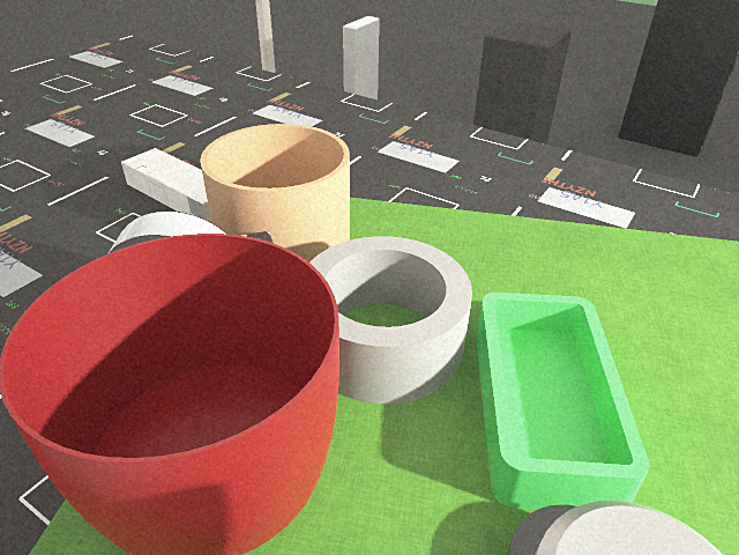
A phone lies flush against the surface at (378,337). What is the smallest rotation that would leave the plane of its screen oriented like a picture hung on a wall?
approx. 90°
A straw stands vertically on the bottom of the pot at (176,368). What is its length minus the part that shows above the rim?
approx. 9 centimetres
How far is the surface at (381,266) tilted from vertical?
approx. 0°
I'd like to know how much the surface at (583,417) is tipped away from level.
approx. 0°
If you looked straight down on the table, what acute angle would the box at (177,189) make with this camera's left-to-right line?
approx. 38°
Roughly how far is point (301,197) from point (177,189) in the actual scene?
approx. 15 centimetres
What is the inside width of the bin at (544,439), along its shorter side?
approx. 6 centimetres
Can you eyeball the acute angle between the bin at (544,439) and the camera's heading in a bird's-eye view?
approx. 4°
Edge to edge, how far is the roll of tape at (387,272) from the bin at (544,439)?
approx. 1 centimetre
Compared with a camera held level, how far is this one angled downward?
approx. 38°
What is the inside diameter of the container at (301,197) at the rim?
approx. 10 centimetres
